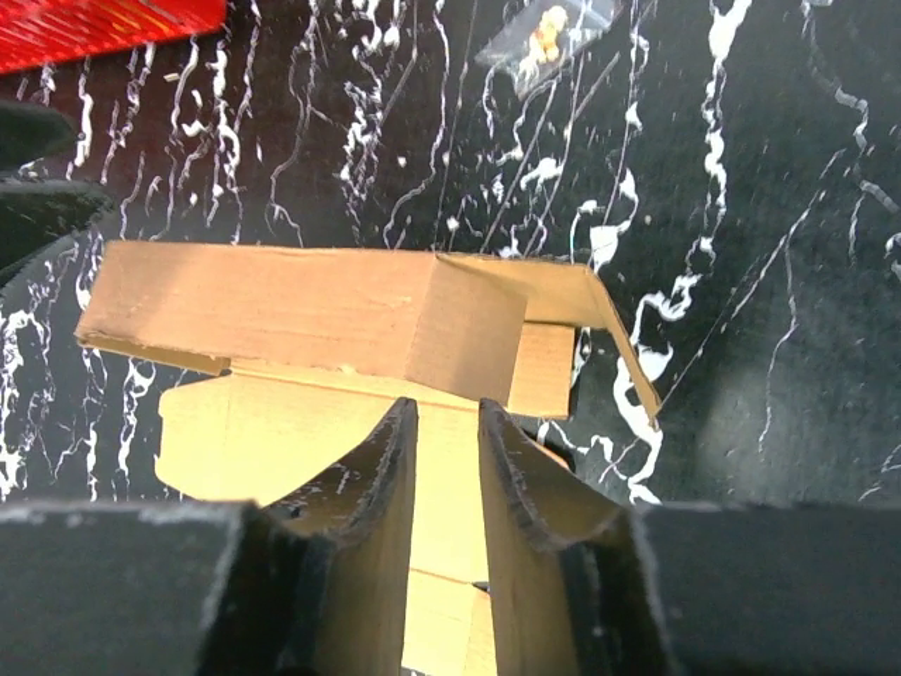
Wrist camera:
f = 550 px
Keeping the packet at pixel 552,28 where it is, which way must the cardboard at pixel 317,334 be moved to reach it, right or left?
right
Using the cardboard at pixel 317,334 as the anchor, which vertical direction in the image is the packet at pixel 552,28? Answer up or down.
up
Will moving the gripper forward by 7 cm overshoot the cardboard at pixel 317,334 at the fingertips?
yes
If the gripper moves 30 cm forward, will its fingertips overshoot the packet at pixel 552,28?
yes
